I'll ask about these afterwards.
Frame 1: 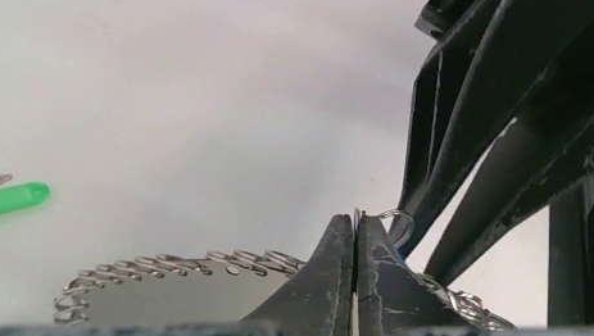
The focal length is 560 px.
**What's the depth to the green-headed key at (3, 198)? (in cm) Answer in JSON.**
{"answer_cm": 36.2}

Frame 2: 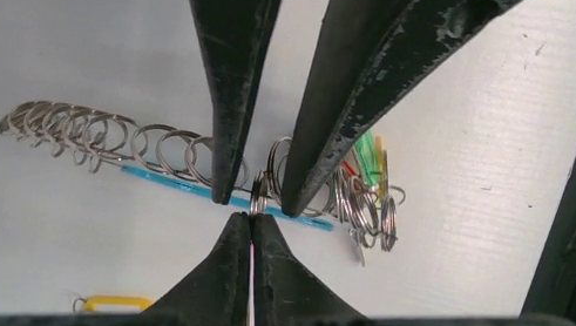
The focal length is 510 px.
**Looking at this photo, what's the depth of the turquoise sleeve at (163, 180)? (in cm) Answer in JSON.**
{"answer_cm": 28.6}

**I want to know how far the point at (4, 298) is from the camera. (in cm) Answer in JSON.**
{"answer_cm": 30.9}

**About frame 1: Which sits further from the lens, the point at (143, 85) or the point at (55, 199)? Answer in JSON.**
{"answer": "point at (143, 85)"}

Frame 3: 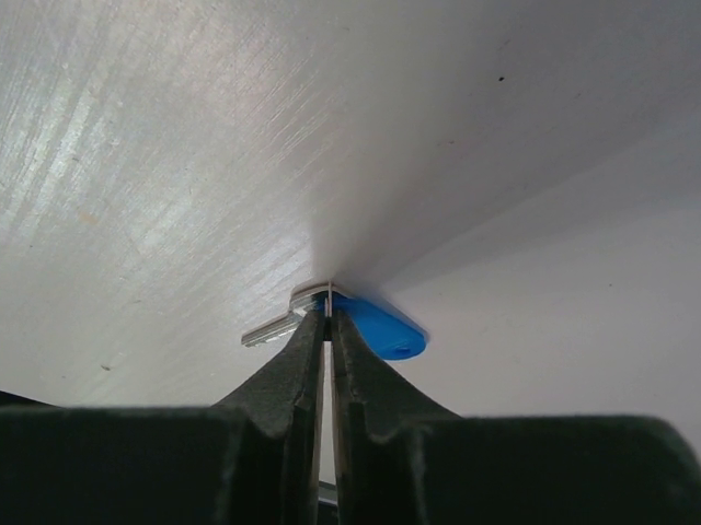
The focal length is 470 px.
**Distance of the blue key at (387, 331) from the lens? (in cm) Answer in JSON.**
{"answer_cm": 16.2}

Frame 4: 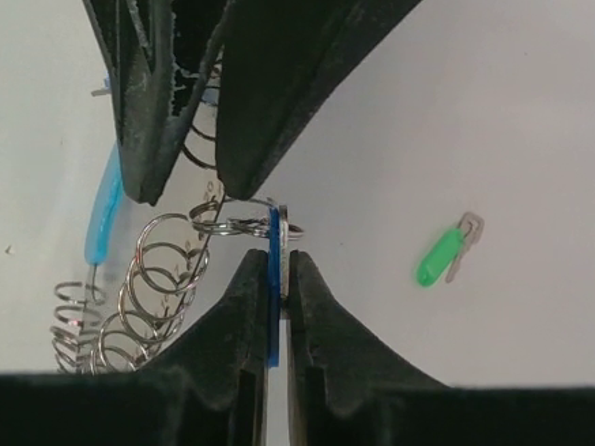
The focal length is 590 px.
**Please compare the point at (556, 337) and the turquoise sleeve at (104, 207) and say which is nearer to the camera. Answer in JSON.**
{"answer": "turquoise sleeve at (104, 207)"}

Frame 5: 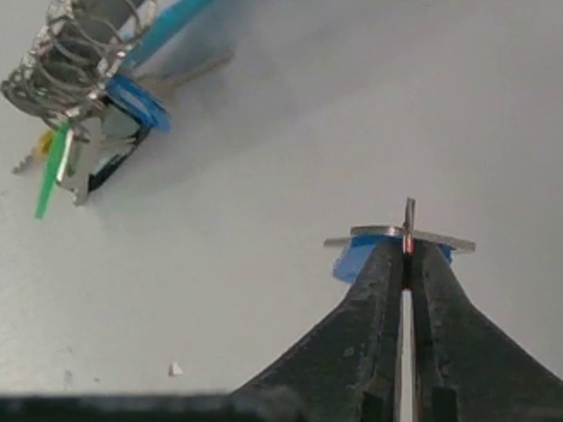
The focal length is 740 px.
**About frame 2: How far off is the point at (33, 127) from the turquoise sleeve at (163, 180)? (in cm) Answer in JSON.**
{"answer_cm": 7.9}

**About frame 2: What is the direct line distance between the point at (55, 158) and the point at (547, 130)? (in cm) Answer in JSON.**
{"answer_cm": 27.0}

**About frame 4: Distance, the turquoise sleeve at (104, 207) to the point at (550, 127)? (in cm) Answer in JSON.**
{"answer_cm": 34.2}

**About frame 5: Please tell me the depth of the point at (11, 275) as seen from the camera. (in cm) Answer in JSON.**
{"answer_cm": 30.6}

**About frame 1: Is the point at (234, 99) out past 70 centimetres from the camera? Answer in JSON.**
{"answer": false}

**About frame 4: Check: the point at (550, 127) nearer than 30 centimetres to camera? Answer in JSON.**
{"answer": false}

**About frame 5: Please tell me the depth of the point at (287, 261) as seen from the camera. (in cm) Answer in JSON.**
{"answer_cm": 30.5}

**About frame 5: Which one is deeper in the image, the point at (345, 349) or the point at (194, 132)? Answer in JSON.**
{"answer": "point at (194, 132)"}

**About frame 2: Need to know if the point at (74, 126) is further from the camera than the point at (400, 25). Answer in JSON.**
{"answer": true}

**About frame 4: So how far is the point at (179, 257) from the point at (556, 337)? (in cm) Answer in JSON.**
{"answer_cm": 35.7}

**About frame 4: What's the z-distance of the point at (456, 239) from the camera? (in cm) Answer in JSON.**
{"answer_cm": 41.9}

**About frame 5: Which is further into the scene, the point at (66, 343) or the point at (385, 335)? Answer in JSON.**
{"answer": "point at (66, 343)"}

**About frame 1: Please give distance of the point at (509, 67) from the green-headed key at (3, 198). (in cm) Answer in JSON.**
{"answer_cm": 32.5}

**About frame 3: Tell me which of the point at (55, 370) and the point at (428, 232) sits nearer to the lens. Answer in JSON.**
{"answer": "point at (428, 232)"}

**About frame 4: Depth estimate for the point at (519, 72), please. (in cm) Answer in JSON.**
{"answer_cm": 42.5}

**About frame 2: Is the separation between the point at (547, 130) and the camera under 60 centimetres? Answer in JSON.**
{"answer": true}

